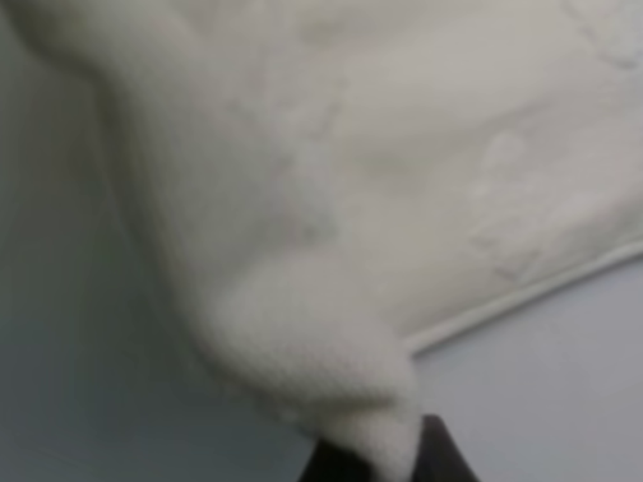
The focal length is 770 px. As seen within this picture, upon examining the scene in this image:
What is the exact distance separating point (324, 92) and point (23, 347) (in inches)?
3.36

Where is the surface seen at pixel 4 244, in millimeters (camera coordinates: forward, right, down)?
(163, -64, 1)

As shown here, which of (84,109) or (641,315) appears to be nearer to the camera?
(84,109)

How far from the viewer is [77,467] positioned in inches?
7.02

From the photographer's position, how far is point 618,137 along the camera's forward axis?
21.4 cm

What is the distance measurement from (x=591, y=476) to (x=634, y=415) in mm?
24

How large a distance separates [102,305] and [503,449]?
0.127 m

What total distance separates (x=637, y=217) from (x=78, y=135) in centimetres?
15.3

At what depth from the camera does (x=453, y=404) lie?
0.720 ft

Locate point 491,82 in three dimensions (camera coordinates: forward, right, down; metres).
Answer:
(0.193, 0.042, -0.040)

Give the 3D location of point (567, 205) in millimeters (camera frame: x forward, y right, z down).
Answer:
(209, 66, -10)

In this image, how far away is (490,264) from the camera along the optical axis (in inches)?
7.88

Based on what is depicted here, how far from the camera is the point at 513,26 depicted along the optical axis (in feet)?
0.642

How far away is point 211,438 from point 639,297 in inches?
5.46

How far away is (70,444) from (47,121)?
0.233ft

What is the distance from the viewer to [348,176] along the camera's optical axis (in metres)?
0.182

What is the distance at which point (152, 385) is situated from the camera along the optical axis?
0.180 m

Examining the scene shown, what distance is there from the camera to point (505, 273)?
204 millimetres

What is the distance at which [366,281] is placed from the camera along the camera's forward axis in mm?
186

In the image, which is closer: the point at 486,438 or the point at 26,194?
the point at 26,194
